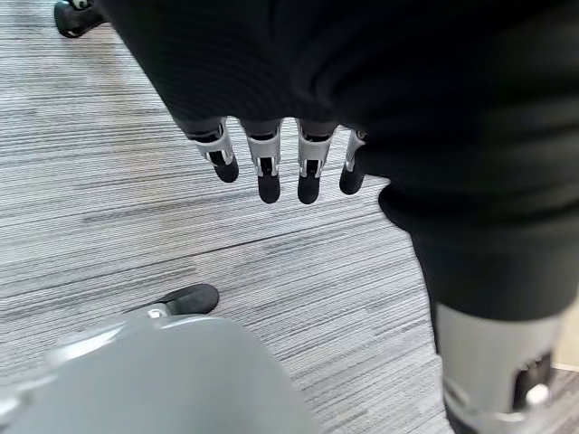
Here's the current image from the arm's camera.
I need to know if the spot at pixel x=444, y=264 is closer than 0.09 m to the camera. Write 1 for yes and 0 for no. 1
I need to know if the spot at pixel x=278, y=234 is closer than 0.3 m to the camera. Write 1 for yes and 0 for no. 0
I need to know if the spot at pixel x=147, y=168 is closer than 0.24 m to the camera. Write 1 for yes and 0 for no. 0
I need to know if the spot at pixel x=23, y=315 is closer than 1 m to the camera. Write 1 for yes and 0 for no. 1
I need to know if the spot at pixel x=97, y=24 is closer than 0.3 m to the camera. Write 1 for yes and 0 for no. 0
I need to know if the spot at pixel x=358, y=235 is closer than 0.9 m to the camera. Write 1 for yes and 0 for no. 1
